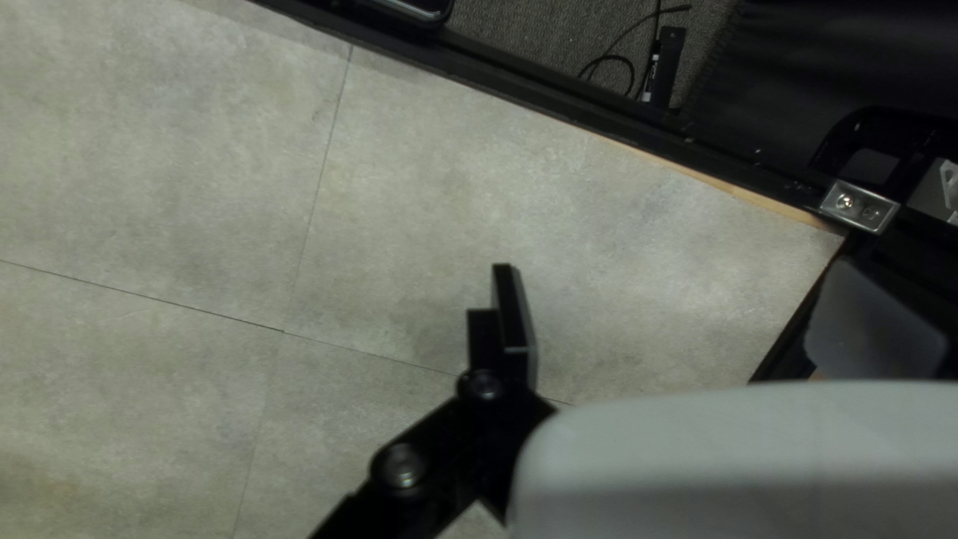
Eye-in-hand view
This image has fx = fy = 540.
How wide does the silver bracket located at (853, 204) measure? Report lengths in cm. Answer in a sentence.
To fit around the silver bracket located at (853, 204), the fingers should spread 2.1 centimeters.
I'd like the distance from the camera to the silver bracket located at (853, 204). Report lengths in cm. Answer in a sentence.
From where the picture was taken, the silver bracket located at (853, 204) is about 30.4 centimeters away.
